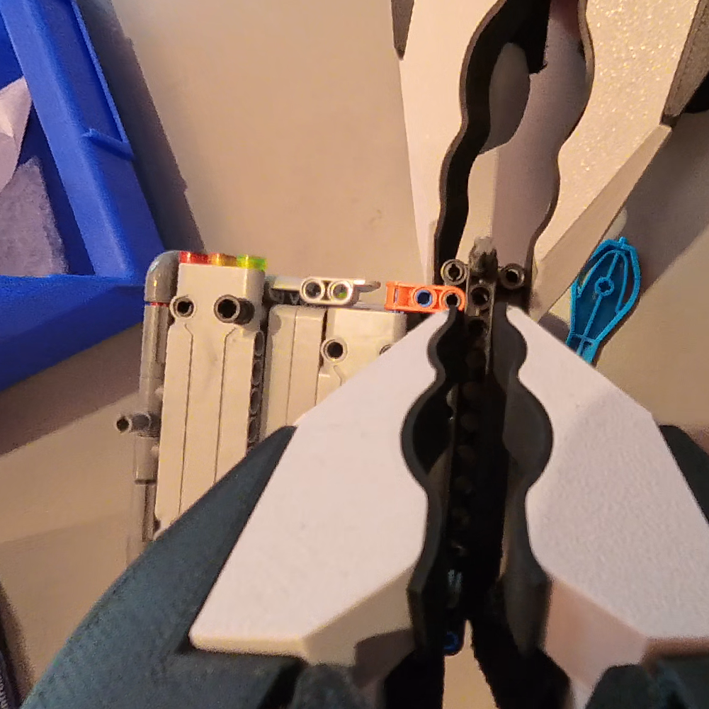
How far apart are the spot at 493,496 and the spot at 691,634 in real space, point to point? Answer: about 8.5 centimeters
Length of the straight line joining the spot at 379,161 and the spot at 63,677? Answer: about 22.8 centimeters
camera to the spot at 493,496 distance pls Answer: about 14.1 centimeters
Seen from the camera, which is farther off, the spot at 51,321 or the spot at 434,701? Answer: the spot at 51,321
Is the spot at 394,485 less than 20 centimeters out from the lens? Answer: yes
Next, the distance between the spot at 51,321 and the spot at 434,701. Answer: about 20.1 centimeters
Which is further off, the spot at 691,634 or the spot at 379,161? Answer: the spot at 379,161
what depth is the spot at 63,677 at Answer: about 6.7 centimeters
